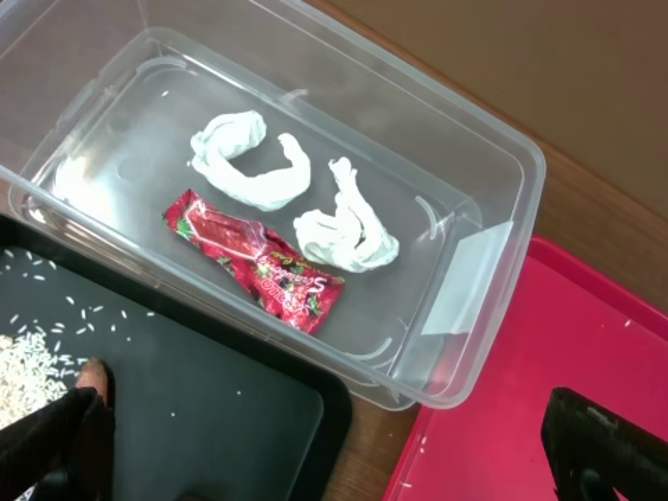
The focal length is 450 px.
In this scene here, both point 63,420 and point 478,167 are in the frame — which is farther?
point 478,167

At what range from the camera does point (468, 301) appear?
11.11 inches

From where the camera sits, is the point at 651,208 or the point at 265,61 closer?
the point at 265,61

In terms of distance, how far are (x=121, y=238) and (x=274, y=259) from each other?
121 millimetres

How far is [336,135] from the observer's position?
0.375 m

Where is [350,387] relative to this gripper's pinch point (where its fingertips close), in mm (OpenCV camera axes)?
(14, 65, 232)

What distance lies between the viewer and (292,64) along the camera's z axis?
1.104ft

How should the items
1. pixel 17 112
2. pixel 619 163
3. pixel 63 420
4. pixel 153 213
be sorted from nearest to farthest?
1. pixel 63 420
2. pixel 17 112
3. pixel 153 213
4. pixel 619 163

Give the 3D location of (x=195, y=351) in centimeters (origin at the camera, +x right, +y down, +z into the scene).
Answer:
(-9.5, 6.9, 30.9)

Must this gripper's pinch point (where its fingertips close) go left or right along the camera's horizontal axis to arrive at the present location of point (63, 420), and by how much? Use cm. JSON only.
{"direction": "left", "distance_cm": 4.6}

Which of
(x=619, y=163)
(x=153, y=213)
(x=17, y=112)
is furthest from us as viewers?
(x=619, y=163)

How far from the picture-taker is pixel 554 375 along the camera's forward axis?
36.9cm

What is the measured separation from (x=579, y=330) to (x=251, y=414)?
0.923 ft

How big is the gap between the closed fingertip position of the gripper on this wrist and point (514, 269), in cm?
20.8

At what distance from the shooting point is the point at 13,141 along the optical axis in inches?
11.19

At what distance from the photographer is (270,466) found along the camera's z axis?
0.988ft

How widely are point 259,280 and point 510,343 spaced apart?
0.208 metres

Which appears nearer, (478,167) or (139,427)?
(139,427)

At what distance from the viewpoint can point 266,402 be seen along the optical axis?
12.26 inches

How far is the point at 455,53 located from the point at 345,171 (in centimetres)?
15.9

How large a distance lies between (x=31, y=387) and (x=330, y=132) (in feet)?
0.917

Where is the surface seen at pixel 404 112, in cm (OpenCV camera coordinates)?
(5.0, -9.9, 32.5)

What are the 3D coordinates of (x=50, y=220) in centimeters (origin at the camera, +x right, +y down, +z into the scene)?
(-19.8, -2.1, 31.0)

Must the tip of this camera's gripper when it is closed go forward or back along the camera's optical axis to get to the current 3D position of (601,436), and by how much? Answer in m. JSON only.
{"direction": "back", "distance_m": 0.020}

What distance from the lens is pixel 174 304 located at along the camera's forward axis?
0.972 ft

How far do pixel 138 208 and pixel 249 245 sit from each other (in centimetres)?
8.6

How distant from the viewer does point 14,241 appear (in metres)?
0.295
